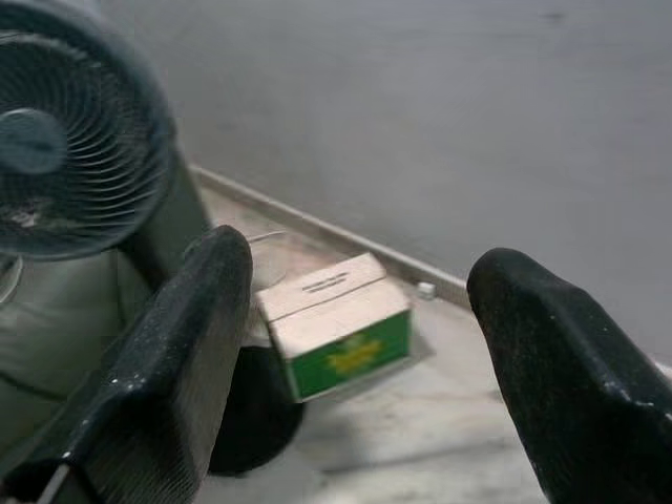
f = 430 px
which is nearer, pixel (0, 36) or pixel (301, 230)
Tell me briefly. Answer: From the camera's viewpoint, the closer of pixel (0, 36) and pixel (301, 230) is pixel (0, 36).
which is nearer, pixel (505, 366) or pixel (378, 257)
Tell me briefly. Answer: From the camera's viewpoint, the closer of pixel (505, 366) and pixel (378, 257) is pixel (505, 366).
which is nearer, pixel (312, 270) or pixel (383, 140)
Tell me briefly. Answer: From the camera's viewpoint, the closer of pixel (312, 270) and pixel (383, 140) is pixel (383, 140).
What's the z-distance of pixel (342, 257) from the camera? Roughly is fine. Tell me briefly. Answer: The estimated depth of pixel (342, 257) from the camera is 1241 mm.
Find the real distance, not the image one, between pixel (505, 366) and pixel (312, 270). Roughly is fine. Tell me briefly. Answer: Pixel (505, 366) and pixel (312, 270) are 1145 mm apart.
